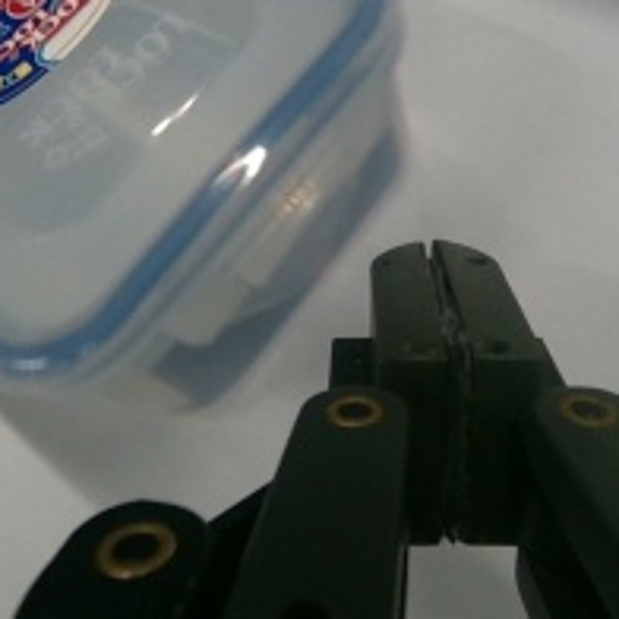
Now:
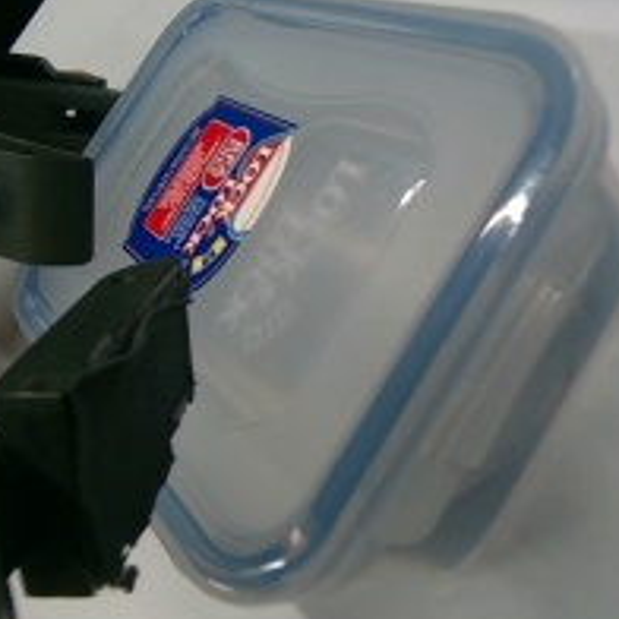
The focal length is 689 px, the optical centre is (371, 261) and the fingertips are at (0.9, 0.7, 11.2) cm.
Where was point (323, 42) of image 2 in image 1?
out of view
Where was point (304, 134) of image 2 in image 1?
out of view
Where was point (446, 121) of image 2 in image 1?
[271, 0]
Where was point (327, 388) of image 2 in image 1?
[131, 203]
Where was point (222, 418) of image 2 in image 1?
[12, 226]
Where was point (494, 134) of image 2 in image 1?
[311, 19]
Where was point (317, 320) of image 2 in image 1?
[127, 147]
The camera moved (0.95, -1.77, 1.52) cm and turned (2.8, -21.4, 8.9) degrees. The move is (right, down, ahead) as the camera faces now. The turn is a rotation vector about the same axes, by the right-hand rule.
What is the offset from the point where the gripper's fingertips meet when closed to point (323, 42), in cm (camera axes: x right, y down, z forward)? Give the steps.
In image 1: out of view, so can't triangulate
Estimated depth ≈ 12.6 cm
Right of the camera = (x − centre x) × depth / focal length = (323 − 371) × 12.6 / 689 = -0.9 cm
Down from the camera = (y − centre y) × depth / focal length = (42 − 261) × 12.6 / 689 = -4.0 cm
Offset = (right, down, depth) − fingertips = (-0.9, -4.0, 12.6) − (0.9, 0.7, 11.2) = (-1.8, -4.7, 1.4) cm
Between the fingers? no
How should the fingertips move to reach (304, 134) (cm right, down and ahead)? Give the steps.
In image 1: out of view, so can't triangulate
Estimated depth ≈ 11.8 cm
Right of the camera = (x − centre x) × depth / focal length = (304 − 371) × 11.8 / 689 = -1.1 cm
Down from the camera = (y − centre y) × depth / focal length = (134 − 261) × 11.8 / 689 = -2.2 cm
Offset = (right, down, depth) − fingertips = (-1.1, -2.2, 11.8) − (0.9, 0.7, 11.2) = (-2.0, -2.9, 0.6) cm
Between the fingers? no
